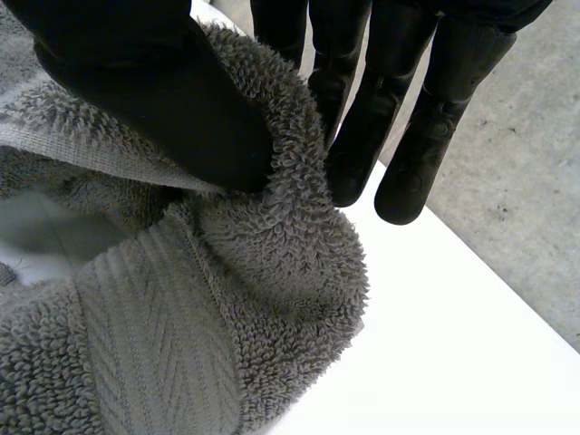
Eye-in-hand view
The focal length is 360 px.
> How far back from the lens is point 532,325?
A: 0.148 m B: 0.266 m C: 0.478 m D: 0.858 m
C
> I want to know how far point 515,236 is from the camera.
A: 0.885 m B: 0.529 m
B
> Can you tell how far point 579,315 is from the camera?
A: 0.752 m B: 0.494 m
B
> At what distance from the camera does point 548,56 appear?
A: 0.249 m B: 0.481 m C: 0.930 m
B
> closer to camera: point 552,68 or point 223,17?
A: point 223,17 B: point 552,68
B
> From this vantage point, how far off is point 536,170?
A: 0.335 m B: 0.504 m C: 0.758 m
B
